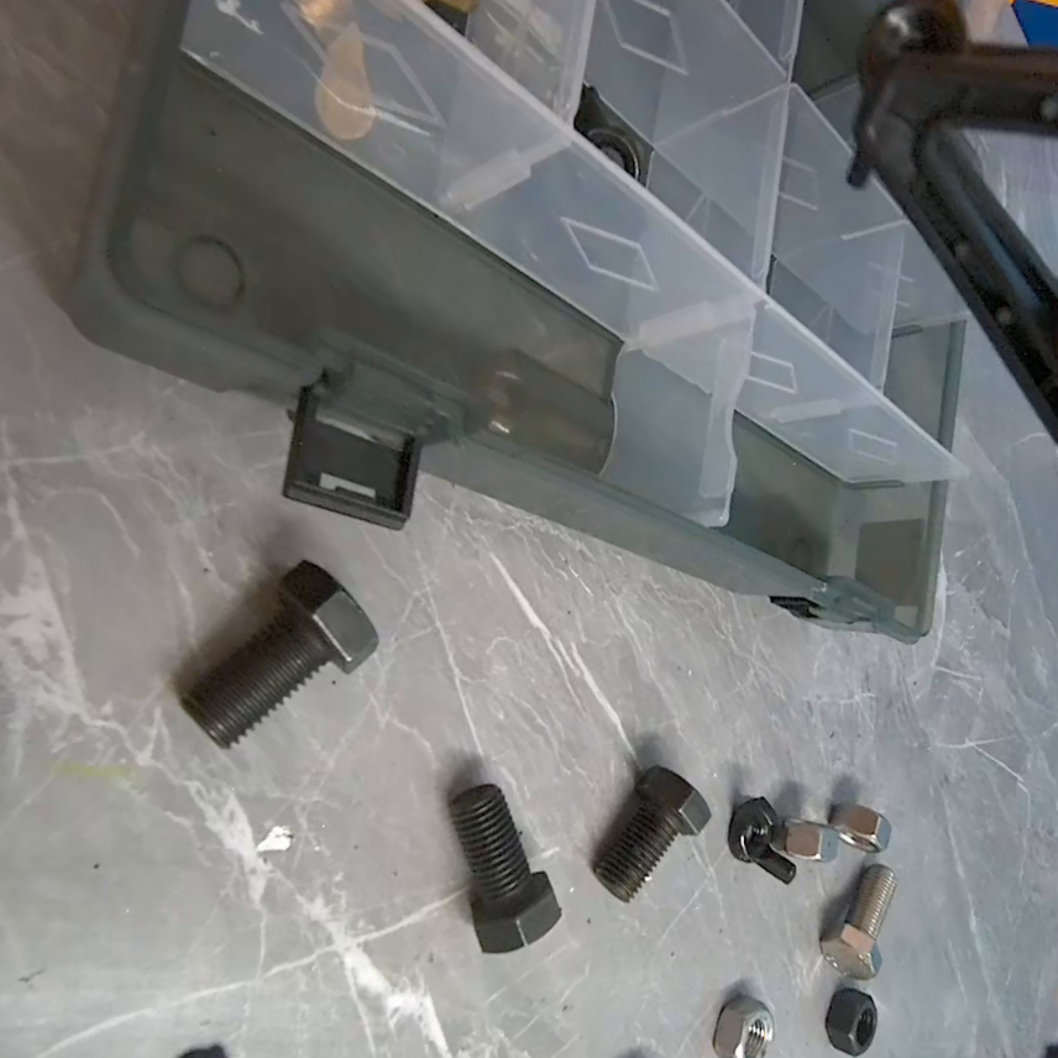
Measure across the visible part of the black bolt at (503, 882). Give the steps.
Physical size ≈ 4.3 cm
Endpoints: (468, 788), (527, 944)
Size in pixels = √((527 - 468)² + (944 - 788)²) = 167 px
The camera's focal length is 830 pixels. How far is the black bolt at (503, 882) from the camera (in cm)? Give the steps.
Distance = focal length · physical size / size in pixels = 830 · 4.3 / 167 = 21.4 cm
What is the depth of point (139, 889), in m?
0.181
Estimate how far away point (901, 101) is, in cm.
15.8
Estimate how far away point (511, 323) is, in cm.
24.3
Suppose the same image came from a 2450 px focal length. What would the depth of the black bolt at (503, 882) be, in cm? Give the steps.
Distance = focal length · physical size / size in pixels = 2450 · 4.3 / 167 = 63.1 cm
